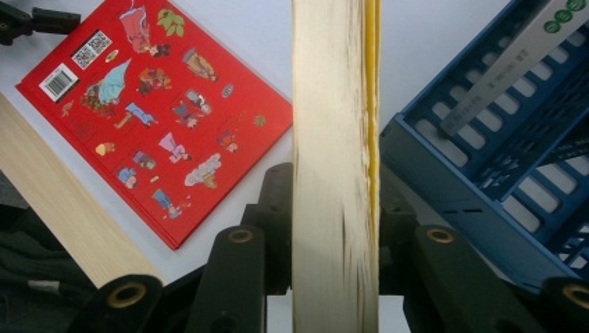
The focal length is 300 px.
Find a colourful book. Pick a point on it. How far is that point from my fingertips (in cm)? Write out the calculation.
Where the fingertips would meet: at (318, 184), depth ≈ 11.2 cm
Colourful book: at (163, 108), depth ≈ 29.5 cm
Ahead = object depth − fingertip depth = 29.5 − 11.2 = 18.3 cm
Right of the fingertips ≈ -13.7 cm
Down from the fingertips ≈ -6.3 cm
Total distance = √(ahead² + right² + down²) = √(18.3² + (-13.7)² + (-6.3)²) = 23.7 cm
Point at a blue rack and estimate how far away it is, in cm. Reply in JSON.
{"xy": [485, 182], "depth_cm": 23.5}
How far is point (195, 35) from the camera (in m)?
0.306
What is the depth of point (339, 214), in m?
0.070
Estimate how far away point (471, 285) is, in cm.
5.5
